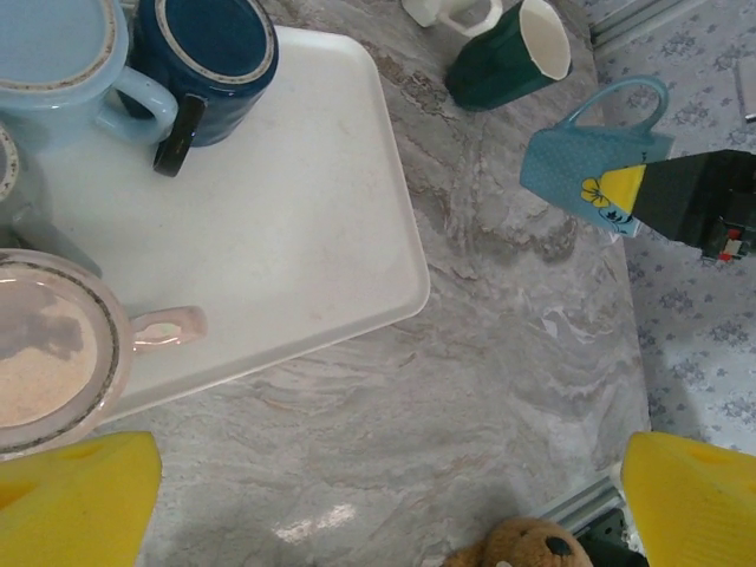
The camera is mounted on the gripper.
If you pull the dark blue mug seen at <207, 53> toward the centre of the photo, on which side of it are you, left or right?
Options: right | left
right
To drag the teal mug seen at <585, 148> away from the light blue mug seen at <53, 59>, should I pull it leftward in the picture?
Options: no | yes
no
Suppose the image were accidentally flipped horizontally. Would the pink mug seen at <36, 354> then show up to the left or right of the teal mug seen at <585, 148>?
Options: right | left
right
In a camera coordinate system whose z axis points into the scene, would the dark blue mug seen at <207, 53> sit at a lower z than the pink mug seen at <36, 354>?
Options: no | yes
no
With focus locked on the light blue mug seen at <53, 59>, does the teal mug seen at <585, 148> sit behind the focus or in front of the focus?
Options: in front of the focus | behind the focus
behind the focus
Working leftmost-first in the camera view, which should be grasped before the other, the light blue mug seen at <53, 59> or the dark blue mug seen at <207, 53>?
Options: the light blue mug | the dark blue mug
the light blue mug
